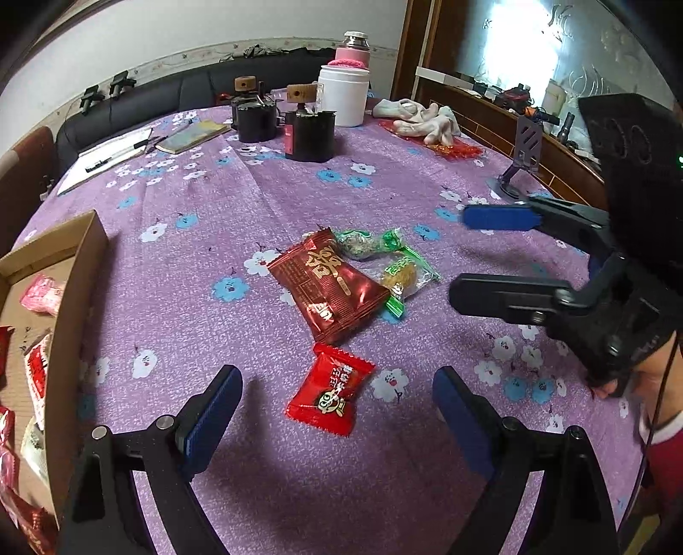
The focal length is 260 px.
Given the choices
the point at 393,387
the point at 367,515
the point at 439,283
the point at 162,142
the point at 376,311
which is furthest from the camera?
the point at 162,142

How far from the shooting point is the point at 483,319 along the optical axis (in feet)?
0.54

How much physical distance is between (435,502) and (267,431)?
0.09 m

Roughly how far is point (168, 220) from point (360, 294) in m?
0.18

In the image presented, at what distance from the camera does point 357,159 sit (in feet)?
0.93

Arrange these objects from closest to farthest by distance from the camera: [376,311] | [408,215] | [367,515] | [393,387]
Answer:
[367,515], [393,387], [376,311], [408,215]

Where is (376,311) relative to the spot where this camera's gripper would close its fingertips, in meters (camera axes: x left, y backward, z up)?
(-0.024, -0.031, 0.025)

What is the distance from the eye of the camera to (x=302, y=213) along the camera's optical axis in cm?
21.2

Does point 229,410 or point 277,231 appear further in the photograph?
point 277,231

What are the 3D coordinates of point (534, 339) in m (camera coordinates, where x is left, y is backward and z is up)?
(-0.152, -0.159, -0.035)

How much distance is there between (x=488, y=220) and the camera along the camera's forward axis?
0.16 metres

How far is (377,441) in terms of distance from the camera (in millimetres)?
114

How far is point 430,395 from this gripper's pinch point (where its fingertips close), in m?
0.06

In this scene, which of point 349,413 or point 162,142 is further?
point 162,142

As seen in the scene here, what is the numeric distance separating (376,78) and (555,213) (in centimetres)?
181.8

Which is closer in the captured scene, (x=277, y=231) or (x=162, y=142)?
(x=277, y=231)

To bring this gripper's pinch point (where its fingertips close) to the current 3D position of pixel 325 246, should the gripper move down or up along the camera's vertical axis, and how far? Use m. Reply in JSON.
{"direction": "up", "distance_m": 0.065}

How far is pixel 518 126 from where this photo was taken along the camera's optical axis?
0.23 m

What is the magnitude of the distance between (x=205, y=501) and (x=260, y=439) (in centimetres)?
4.5

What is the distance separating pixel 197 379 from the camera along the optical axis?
0.397 feet

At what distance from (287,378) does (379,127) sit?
1.436 ft

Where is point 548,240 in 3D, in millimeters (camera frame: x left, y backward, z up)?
(-271, -251, 69)

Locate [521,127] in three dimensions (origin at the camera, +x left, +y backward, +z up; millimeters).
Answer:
(-251, -235, 229)

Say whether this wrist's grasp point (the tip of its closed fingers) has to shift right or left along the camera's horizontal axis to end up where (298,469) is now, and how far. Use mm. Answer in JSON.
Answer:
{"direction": "left", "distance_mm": 18}

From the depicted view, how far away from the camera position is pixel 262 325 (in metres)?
0.15

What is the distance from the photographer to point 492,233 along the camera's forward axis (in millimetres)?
234

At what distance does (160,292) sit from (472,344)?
0.695 ft
